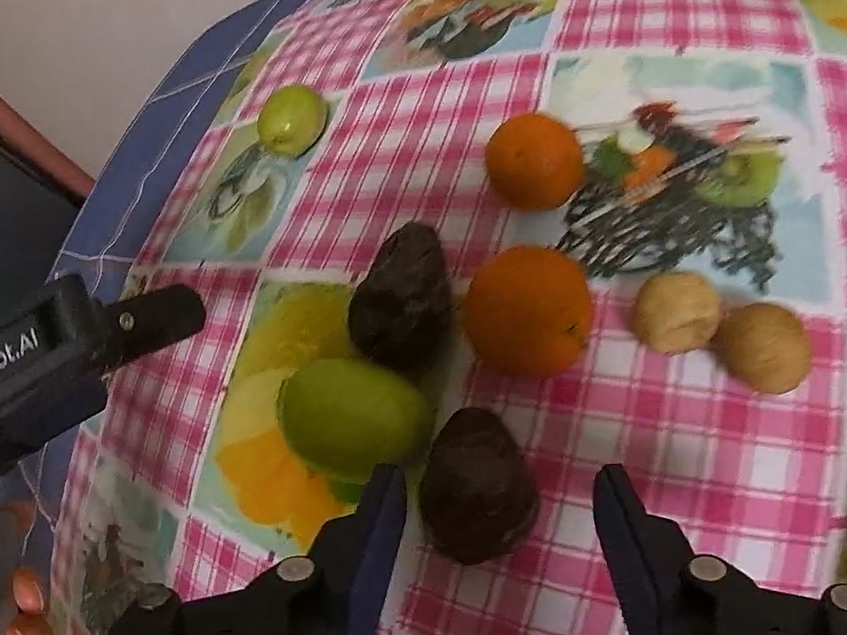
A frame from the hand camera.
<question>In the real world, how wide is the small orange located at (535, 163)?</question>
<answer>about 3.4cm</answer>
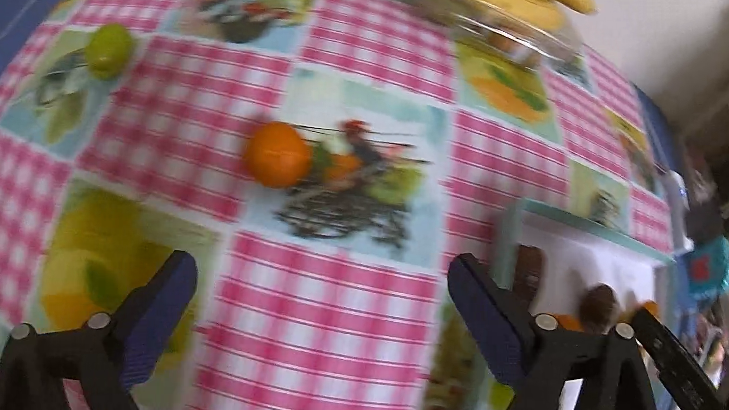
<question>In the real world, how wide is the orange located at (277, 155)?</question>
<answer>about 3.4cm</answer>
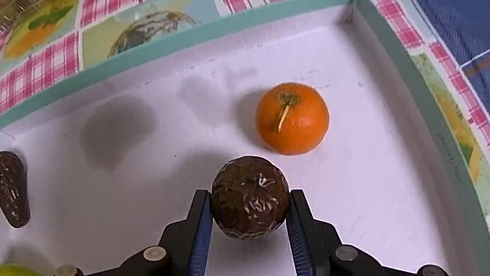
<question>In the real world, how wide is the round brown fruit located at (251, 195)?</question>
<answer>about 3.0cm</answer>
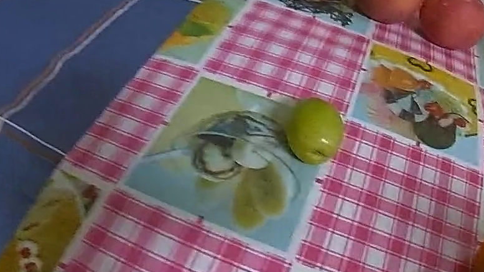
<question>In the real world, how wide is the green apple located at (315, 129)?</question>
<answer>about 3.8cm</answer>
